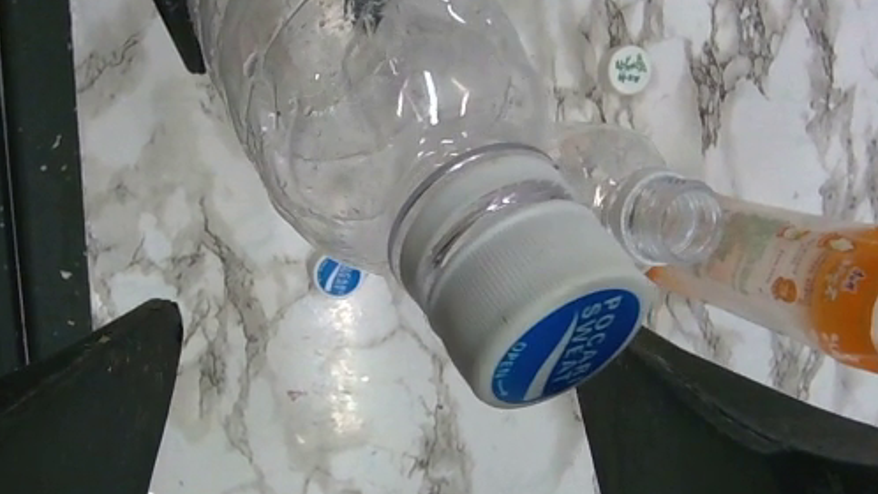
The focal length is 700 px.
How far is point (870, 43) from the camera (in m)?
0.47
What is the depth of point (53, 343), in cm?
37.8
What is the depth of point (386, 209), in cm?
11.6
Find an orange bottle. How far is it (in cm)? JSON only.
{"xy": [866, 295], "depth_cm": 28.0}
